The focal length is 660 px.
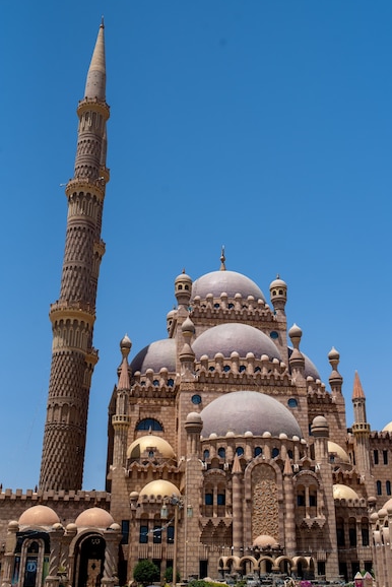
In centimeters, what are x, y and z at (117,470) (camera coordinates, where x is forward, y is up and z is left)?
(4346, -1159, 515)

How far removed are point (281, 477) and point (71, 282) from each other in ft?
75.7

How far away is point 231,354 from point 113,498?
43.1 feet

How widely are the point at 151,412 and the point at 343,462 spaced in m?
14.5

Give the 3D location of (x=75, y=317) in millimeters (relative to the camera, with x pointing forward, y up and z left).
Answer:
(51259, -1845, 9289)

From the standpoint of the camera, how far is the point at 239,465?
3952 centimetres

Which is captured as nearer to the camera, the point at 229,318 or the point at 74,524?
the point at 74,524

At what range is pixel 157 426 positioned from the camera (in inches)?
1942

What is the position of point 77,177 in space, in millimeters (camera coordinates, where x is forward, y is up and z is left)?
(56612, 9919, 10096)

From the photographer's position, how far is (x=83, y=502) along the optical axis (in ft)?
144

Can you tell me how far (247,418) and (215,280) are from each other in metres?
17.9

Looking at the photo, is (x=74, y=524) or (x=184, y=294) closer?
(x=74, y=524)

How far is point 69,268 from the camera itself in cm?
5337

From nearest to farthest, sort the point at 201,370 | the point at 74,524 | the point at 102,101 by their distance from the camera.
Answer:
the point at 74,524
the point at 201,370
the point at 102,101

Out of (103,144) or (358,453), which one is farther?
(103,144)

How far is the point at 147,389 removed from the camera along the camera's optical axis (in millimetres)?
50002

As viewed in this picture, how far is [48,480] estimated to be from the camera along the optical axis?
4650cm

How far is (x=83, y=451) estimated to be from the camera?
49992 mm

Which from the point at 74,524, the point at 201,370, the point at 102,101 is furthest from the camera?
the point at 102,101

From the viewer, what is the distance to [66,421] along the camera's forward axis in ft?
157

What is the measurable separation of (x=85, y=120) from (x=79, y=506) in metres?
33.0

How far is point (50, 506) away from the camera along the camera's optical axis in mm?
43532

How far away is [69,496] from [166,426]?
8828 millimetres
